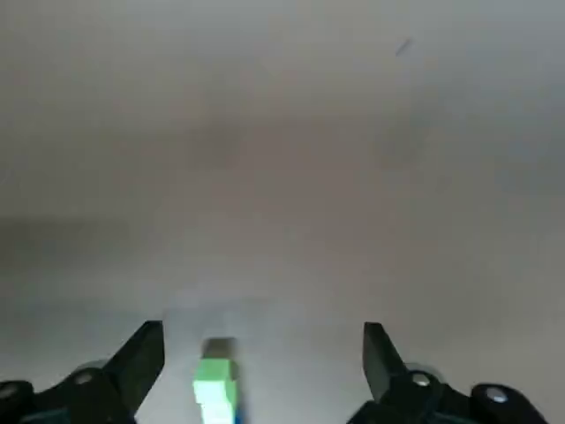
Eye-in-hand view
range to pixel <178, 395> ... 0.239m
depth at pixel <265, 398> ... 0.240m
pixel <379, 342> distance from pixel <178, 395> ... 0.181m
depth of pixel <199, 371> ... 0.207m
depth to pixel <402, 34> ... 0.159m
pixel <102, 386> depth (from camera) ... 0.093m
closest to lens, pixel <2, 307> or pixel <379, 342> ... pixel <379, 342>
